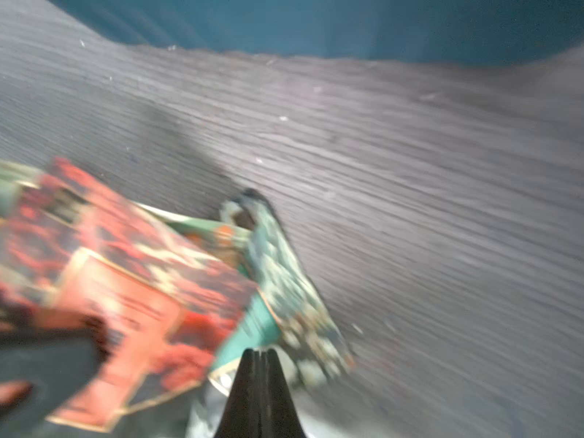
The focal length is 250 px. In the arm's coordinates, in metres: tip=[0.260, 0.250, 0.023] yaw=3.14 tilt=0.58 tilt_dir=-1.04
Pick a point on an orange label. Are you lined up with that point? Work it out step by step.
Orange label: pixel (142, 314)
Where the gripper would land: (277, 346)
Error right in the image: about -0.036 m
Error up in the image: about 0.020 m
Image right, in the arm's axes = (cos(yaw), sin(yaw)) = (cos(3.14), sin(3.14)) = (-1.000, 0.002)
Image up, in the arm's axes = (-sin(yaw), cos(yaw)) = (-0.002, -1.000)
Move = error right * image right + error up * image up = -0.036 * (-1.000, 0.002) + 0.020 * (-0.002, -1.000) = (0.036, -0.020) m
New position = tip + move = (0.260, 0.250) + (0.036, -0.020) = (0.296, 0.230) m
Length of the move = sqrt(0.036^2 + (-0.020)^2) = 0.041 m
Lined up (within 0.02 m)? 0.041 >= 0.02, so no
